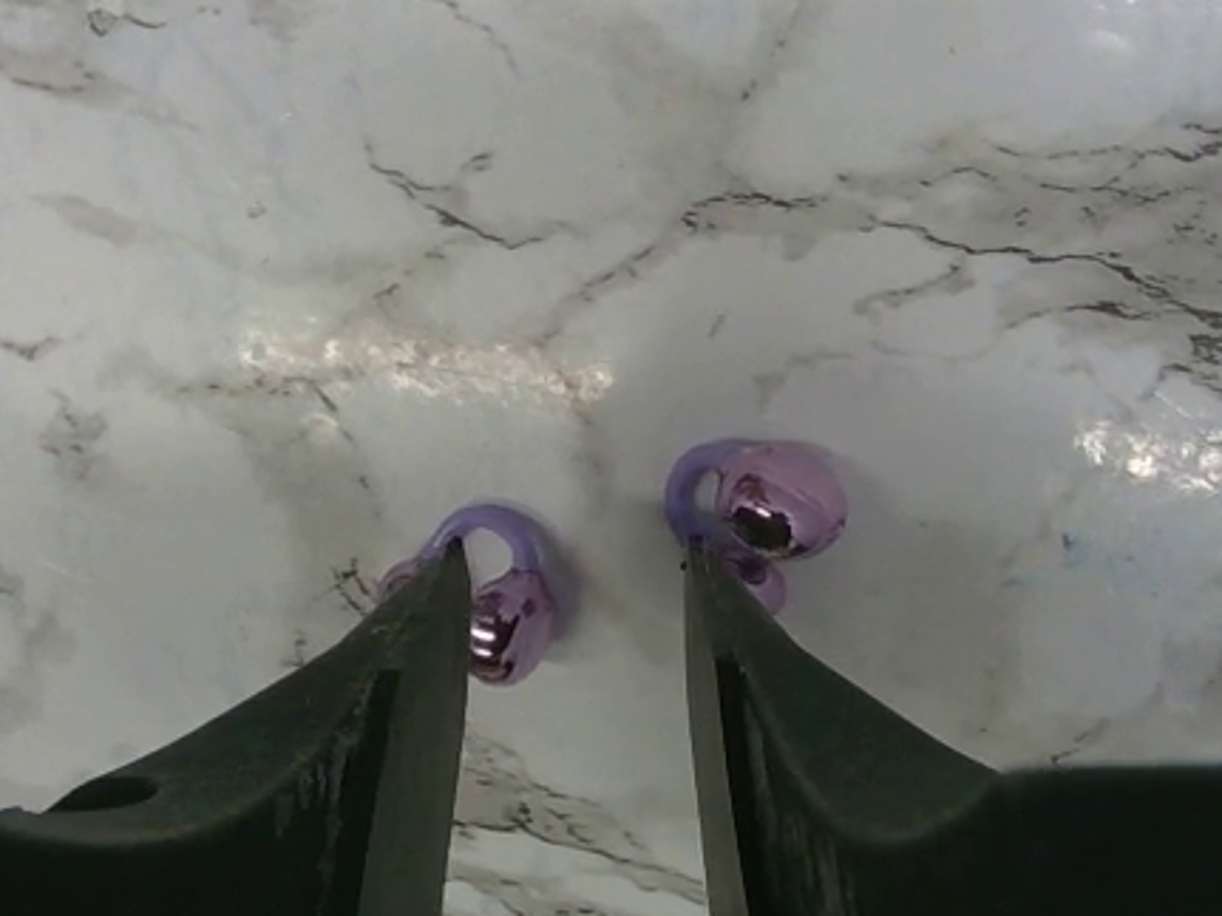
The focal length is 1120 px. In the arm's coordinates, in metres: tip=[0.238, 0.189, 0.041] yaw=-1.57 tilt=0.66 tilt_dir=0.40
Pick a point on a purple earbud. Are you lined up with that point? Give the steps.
Purple earbud: at (778, 497)
Where the gripper would land if it went straight down: (632, 518)
Offset right in the image ≈ 0.025 m
Offset up in the image ≈ 0.009 m
Image right, in the arm's axes = (cos(yaw), sin(yaw)) = (cos(-1.57), sin(-1.57)) = (0.001, -1.000)
Image up, in the arm's axes = (-sin(yaw), cos(yaw)) = (1.000, 0.001)
Move = offset right × image right + offset up × image up = 0.025 × (0.001, -1.000) + 0.009 × (1.000, 0.001) = (0.009, -0.025) m
Target = tip + move = (0.238, 0.189) + (0.009, -0.025) = (0.247, 0.164) m
Distance to move = √(0.009² + (-0.025)²) = 0.027 m
Lined up (within 0.02 m)? 0.027 ≥ 0.02, so no
